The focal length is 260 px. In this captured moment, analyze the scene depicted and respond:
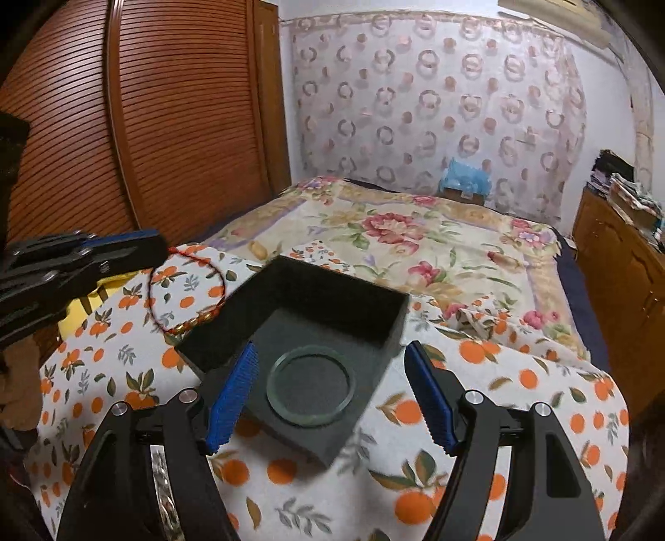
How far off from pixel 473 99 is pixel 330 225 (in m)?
1.444

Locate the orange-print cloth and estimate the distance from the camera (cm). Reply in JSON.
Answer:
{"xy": [499, 391], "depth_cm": 16.4}

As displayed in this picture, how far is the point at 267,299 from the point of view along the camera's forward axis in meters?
0.237

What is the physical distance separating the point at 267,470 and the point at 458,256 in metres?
0.862

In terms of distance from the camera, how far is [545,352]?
0.272 metres

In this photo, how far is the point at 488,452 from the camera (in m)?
0.048

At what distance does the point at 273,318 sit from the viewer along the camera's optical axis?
0.246 meters

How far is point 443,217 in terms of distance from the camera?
3.490 feet

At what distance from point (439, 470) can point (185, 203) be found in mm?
1074

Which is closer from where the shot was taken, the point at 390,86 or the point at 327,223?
the point at 327,223

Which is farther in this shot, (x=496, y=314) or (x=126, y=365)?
(x=496, y=314)

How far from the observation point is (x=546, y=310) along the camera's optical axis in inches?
22.54

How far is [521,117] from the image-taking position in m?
1.111

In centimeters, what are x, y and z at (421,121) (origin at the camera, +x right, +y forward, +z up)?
(65.6, 151.4, 115.5)

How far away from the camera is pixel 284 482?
131mm

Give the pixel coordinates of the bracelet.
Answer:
[187, 291]

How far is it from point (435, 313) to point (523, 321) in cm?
26.7

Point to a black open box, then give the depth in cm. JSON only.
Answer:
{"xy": [374, 306], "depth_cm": 20.0}

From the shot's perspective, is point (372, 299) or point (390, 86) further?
point (390, 86)

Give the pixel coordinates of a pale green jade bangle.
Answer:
(311,389)

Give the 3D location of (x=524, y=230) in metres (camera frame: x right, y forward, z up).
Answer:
(0.908, 0.934, 0.235)
